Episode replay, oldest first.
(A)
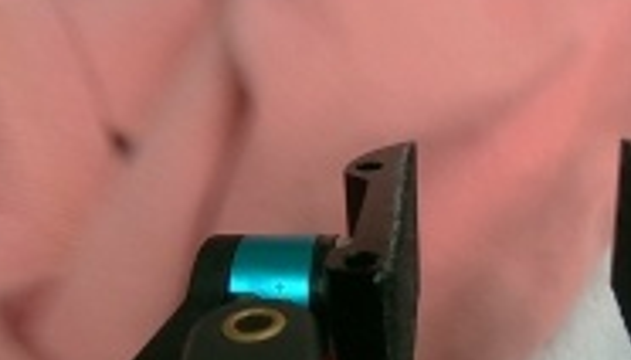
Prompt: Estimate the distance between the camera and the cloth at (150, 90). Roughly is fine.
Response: It's roughly 18 centimetres from the lens.

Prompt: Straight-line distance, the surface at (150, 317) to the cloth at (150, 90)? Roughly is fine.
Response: Around 6 centimetres, point to point.

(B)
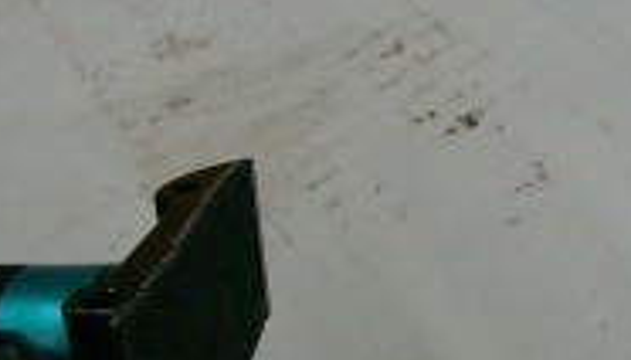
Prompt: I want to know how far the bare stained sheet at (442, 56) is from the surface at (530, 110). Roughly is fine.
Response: Roughly 4 centimetres.

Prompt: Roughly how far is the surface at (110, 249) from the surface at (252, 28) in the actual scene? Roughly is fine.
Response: It comes to 10 centimetres.

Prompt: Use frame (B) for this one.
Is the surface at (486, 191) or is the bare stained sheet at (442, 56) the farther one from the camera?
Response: The bare stained sheet at (442, 56), it's more distant.

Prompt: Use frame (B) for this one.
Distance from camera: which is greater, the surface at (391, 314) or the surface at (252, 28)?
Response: It would be the surface at (252, 28).

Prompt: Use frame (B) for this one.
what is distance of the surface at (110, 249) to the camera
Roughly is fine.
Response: Roughly 24 centimetres from the viewpoint.

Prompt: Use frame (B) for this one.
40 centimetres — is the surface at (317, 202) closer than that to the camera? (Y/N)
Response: Y

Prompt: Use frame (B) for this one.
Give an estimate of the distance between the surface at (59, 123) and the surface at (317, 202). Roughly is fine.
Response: Around 10 centimetres.

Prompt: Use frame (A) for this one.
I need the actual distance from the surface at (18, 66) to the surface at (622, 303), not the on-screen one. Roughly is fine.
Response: Roughly 14 centimetres.

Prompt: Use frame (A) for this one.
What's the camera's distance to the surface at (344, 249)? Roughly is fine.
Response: About 8 centimetres.

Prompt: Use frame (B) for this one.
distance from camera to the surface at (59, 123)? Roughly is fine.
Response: Roughly 28 centimetres from the viewpoint.

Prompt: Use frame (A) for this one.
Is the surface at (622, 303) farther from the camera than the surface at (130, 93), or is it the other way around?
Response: Farther: the surface at (130, 93)

